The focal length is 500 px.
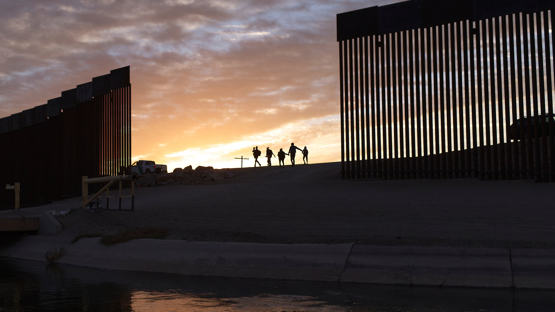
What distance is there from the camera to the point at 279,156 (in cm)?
3045

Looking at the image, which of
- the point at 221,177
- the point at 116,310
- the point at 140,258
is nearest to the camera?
the point at 116,310

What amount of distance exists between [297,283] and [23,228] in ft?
32.2

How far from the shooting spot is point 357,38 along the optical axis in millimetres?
20156

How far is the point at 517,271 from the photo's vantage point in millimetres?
8023

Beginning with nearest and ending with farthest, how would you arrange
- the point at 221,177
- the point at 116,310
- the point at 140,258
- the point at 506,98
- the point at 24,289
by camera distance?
the point at 116,310
the point at 24,289
the point at 140,258
the point at 506,98
the point at 221,177

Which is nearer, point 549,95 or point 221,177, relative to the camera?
point 549,95

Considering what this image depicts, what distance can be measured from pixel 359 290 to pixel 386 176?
11.8 metres

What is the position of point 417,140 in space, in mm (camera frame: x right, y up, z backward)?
(5273, 600, -18672)

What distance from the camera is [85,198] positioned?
643 inches

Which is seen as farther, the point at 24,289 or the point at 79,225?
the point at 79,225

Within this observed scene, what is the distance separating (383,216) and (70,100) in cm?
2246

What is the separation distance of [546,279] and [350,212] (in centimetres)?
689

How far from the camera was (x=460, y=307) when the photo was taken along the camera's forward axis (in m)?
6.64

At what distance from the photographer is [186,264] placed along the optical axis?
33.3ft

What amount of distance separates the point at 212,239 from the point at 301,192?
7493 millimetres

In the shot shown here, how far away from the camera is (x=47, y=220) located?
1468cm

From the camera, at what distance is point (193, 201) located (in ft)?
62.4

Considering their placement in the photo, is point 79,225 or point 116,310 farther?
point 79,225

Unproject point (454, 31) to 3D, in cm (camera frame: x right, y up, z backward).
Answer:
(652, 461, -1831)

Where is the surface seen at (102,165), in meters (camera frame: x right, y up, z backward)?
(-9.49, -0.52, -26.92)

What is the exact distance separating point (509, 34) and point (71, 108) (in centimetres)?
2355

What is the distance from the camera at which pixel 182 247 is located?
10773 mm
